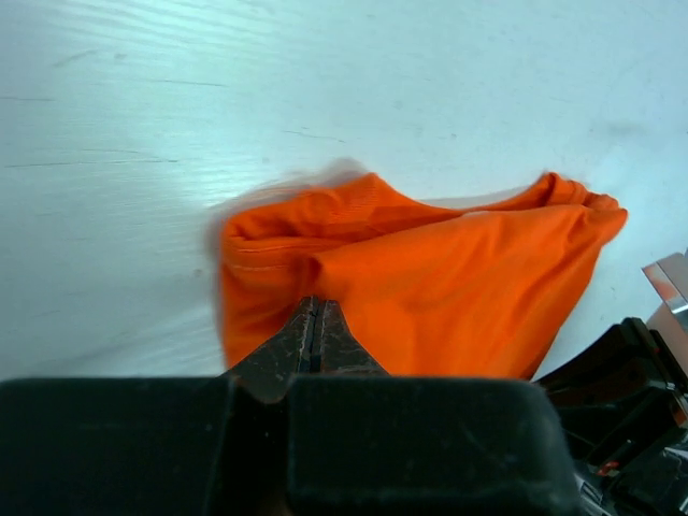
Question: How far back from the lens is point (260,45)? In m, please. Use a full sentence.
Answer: The range from the camera to point (260,45) is 0.131 meters.

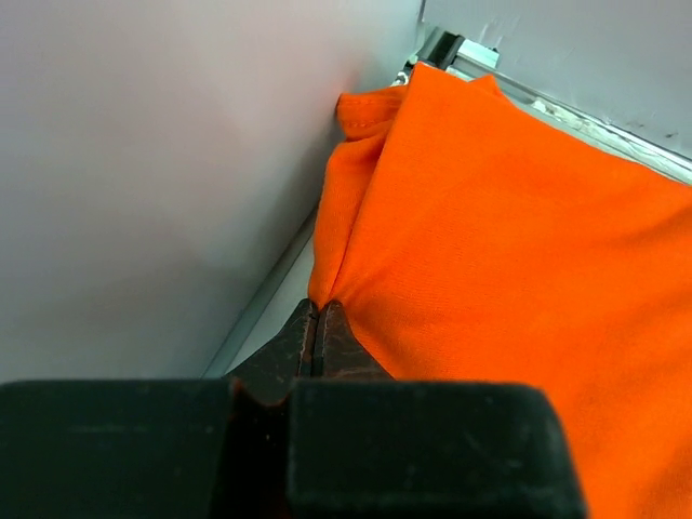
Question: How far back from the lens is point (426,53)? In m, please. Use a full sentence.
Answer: The range from the camera to point (426,53) is 0.201 meters.

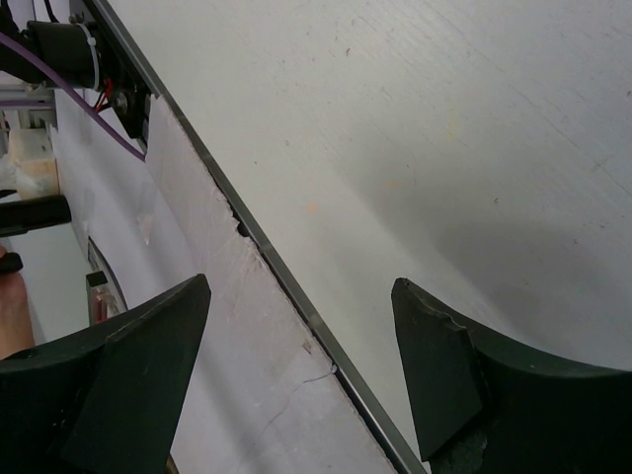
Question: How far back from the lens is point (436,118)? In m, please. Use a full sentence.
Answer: The range from the camera to point (436,118) is 0.152 meters.

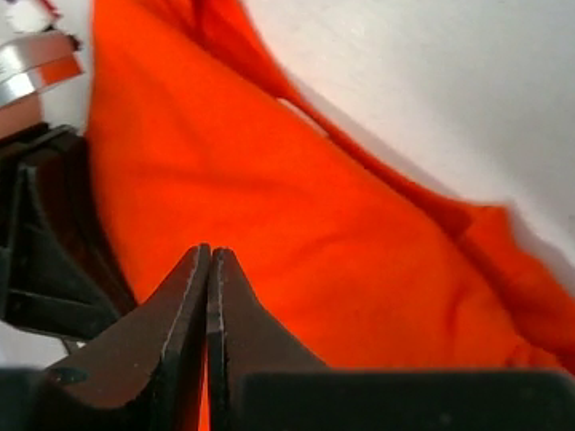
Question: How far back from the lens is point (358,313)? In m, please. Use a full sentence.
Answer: The range from the camera to point (358,313) is 0.224 meters.

